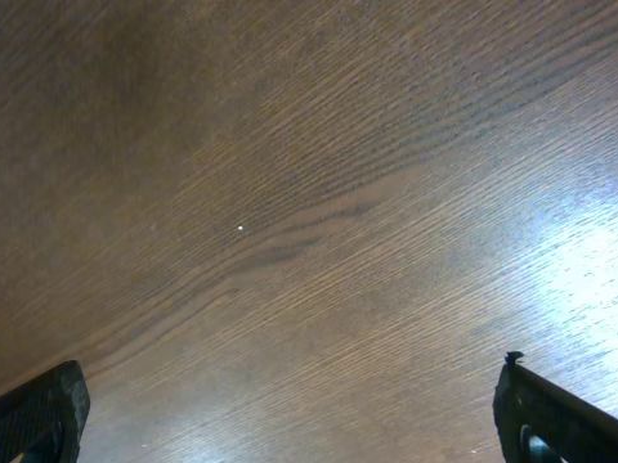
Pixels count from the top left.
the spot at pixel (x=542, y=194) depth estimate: 23.0 centimetres
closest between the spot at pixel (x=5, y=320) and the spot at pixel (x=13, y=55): the spot at pixel (x=13, y=55)
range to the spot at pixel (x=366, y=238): 24.5 centimetres
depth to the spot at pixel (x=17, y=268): 27.2 centimetres
